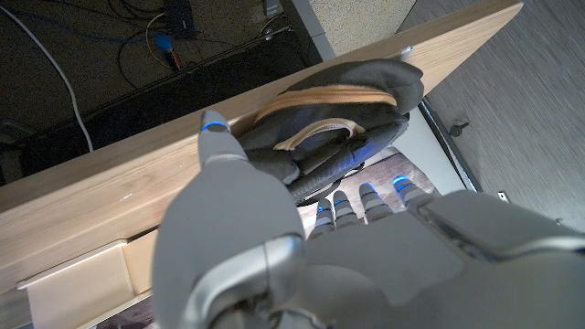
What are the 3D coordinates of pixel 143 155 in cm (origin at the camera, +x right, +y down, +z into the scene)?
(-14.1, -1.6, 19.1)

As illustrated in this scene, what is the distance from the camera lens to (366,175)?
33.60 inches

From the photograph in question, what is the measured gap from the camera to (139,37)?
35.70 inches

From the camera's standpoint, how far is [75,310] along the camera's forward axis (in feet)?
1.122

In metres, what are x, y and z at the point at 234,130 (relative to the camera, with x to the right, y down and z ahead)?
(-0.063, -0.044, 0.218)

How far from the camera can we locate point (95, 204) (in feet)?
0.740

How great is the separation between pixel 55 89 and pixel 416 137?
2.360 meters

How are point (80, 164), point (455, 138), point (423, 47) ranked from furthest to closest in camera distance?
point (455, 138)
point (423, 47)
point (80, 164)

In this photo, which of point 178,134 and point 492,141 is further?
point 492,141

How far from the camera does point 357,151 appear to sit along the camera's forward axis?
0.629 ft

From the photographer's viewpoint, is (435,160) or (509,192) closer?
(509,192)

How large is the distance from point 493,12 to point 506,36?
1.508 meters

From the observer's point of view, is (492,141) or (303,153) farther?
(492,141)

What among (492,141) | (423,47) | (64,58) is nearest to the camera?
(423,47)

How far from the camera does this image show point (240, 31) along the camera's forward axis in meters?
1.051

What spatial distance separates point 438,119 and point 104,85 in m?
2.369

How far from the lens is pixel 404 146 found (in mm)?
1809

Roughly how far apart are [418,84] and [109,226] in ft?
1.512

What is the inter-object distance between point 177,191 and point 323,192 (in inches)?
14.82

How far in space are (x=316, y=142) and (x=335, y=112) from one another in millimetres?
32

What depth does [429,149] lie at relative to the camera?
1843mm

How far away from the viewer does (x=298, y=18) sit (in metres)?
0.841

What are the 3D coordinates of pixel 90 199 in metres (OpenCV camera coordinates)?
(-0.213, 0.024, 0.213)
